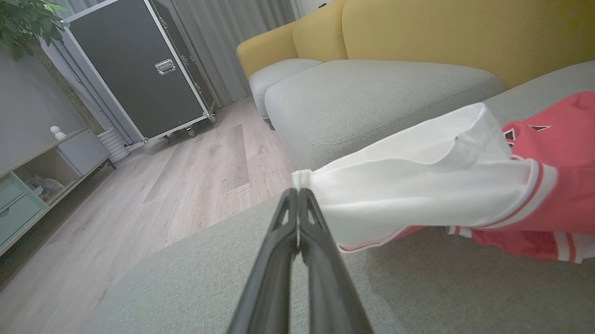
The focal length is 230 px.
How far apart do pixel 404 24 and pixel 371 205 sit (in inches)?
42.57

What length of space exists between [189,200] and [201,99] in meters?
1.377

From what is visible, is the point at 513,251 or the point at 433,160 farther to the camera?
the point at 513,251

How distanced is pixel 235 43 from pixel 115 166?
2.148 metres

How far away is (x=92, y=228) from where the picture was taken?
139.7 cm

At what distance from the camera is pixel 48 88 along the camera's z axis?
2286 mm

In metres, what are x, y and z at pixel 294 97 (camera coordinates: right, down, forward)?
(-0.013, -0.332, 0.943)

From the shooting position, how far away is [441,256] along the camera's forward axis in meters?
0.194

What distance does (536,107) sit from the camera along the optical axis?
327 mm

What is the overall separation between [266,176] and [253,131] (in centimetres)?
80.9

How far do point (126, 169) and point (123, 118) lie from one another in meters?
1.283

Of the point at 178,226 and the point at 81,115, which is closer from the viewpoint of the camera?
the point at 178,226

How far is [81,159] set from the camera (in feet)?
6.493

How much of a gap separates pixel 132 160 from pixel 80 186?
57.7 cm

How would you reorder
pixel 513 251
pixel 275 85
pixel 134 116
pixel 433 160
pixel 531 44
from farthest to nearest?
pixel 134 116, pixel 275 85, pixel 531 44, pixel 513 251, pixel 433 160

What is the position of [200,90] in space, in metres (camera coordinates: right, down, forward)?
(-1.019, -0.907, 2.356)

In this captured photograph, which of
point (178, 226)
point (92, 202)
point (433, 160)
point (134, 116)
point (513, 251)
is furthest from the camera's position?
point (134, 116)

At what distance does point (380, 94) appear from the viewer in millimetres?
623

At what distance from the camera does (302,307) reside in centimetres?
19.7

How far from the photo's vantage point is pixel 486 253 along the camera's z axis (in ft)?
0.601

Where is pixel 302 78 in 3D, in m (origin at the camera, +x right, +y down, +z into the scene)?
(0.027, -0.502, 1.155)

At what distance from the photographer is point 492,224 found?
4.81 inches

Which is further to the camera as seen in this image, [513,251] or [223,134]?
[223,134]
